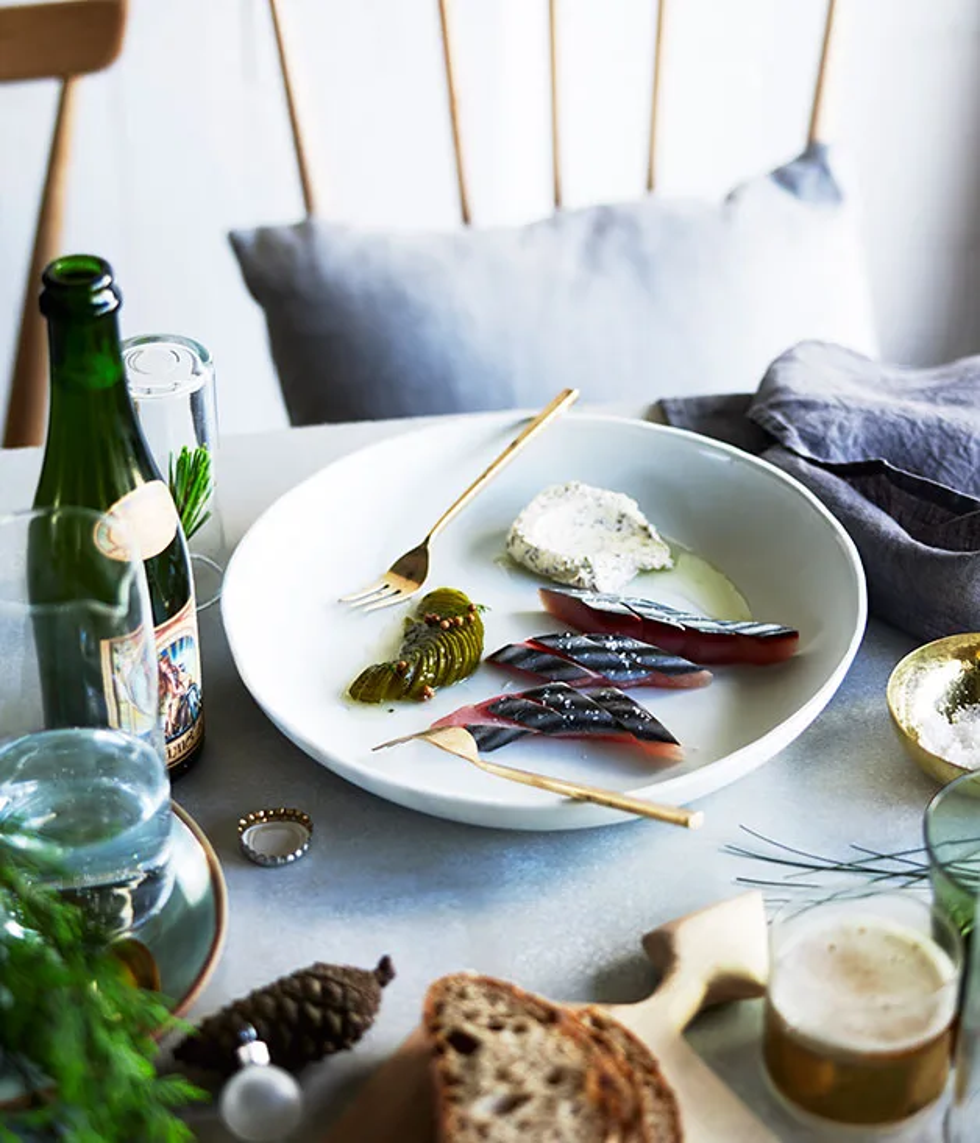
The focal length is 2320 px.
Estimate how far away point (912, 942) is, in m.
0.899
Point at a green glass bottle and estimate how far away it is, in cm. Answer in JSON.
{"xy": [116, 479], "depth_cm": 101.5}
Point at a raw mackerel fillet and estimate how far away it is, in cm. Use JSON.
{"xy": [671, 629], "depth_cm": 112.1}
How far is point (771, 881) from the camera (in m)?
1.002
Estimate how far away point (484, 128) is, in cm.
202.4
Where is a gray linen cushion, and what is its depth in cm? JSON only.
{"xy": [559, 300], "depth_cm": 155.7}
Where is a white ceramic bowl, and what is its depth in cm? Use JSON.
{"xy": [470, 559], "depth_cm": 122.1}
